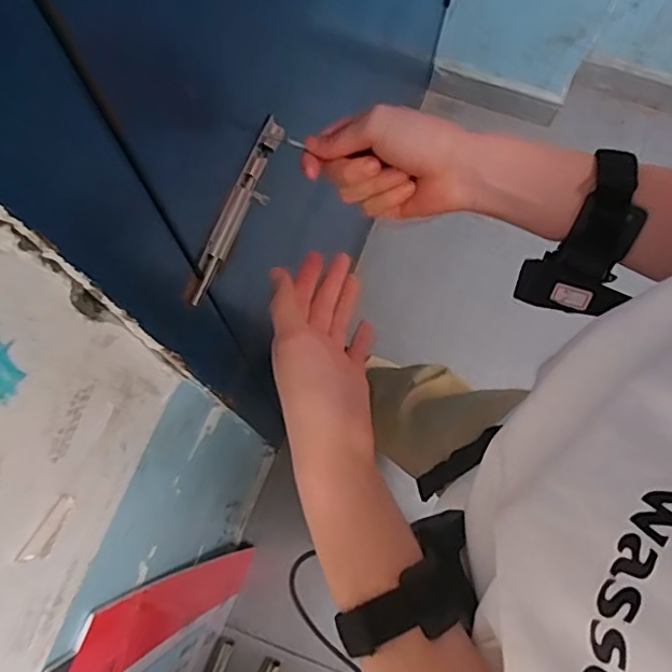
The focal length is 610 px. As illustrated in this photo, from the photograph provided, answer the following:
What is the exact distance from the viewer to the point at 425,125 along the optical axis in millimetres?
381

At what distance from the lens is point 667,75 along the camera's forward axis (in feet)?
5.38

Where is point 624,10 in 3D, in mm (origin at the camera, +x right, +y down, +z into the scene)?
(695, -786, 1471)

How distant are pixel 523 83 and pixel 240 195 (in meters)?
1.38

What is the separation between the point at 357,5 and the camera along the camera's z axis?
1453 millimetres

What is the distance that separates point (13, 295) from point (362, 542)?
0.21 m

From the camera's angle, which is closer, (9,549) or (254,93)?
(9,549)

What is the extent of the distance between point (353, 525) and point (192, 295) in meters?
0.19

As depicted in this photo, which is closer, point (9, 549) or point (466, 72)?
point (9, 549)

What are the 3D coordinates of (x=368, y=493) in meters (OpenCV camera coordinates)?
(0.018, 0.088, 0.341)

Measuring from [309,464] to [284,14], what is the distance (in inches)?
57.71

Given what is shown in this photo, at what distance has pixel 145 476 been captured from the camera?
0.53m

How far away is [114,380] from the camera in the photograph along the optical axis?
37.9cm

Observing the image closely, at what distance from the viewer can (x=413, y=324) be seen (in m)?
1.43

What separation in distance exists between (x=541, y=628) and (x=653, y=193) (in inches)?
10.83

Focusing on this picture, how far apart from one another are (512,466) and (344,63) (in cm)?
150.3

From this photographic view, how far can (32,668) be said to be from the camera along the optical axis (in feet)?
1.42

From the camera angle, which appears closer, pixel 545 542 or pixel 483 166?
pixel 545 542

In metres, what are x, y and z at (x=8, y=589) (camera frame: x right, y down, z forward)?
(-0.188, 0.145, 0.349)

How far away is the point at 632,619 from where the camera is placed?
0.619 ft

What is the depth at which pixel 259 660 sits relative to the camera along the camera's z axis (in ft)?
4.50

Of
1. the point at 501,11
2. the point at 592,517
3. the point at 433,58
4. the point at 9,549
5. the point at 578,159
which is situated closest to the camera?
the point at 592,517

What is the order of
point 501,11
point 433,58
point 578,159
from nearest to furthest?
1. point 578,159
2. point 501,11
3. point 433,58
